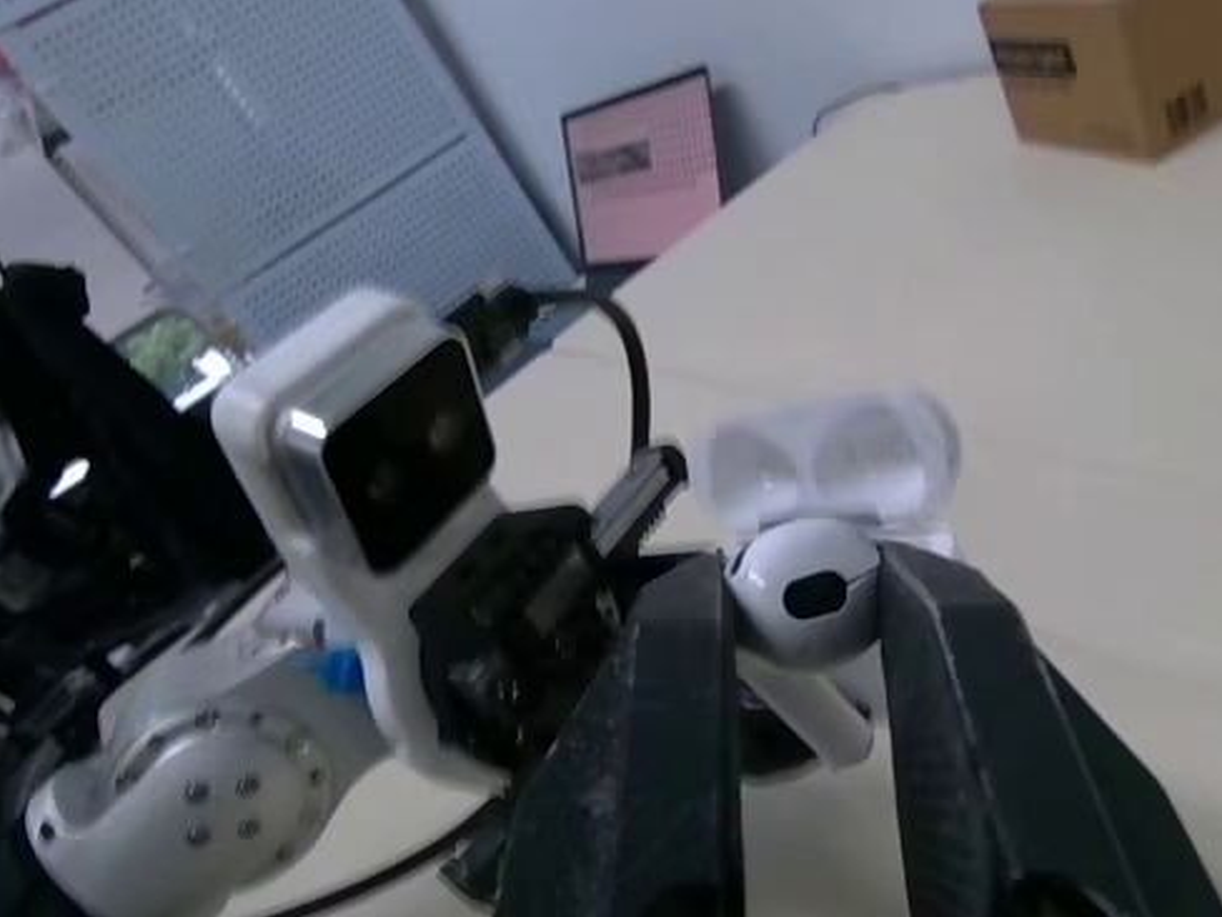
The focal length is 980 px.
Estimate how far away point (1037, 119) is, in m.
0.609
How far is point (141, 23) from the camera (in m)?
1.250
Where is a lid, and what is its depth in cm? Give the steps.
Position in the image: (875, 459)
Endpoints: (691, 473), (958, 455)
Apparent size = sqrt((958 - 691)**2 + (473 - 455)**2) = 268 px
True size ~ 3.2 cm
Depth = focal length * true size / apparent size = 980 * 3.2 / 268 = 11.7 cm
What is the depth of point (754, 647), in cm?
9.8
